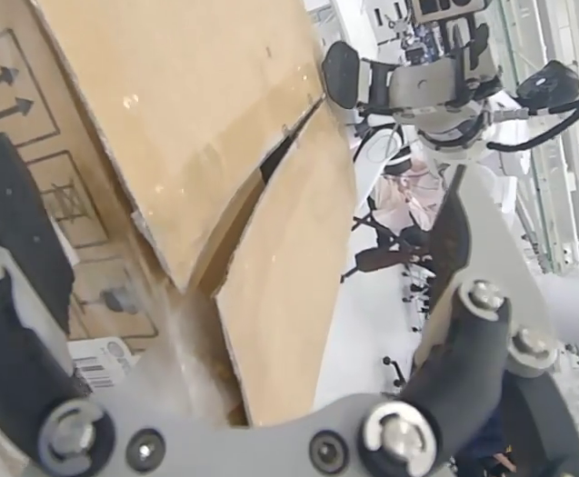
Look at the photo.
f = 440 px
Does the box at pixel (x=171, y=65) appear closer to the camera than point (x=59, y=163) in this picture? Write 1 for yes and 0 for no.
0
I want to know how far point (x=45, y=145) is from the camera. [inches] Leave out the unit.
4.9
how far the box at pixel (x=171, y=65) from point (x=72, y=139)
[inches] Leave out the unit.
2.1
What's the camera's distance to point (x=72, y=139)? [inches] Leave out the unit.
4.7
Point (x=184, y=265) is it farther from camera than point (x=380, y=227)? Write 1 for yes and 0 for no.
0
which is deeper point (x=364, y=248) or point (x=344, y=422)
point (x=364, y=248)
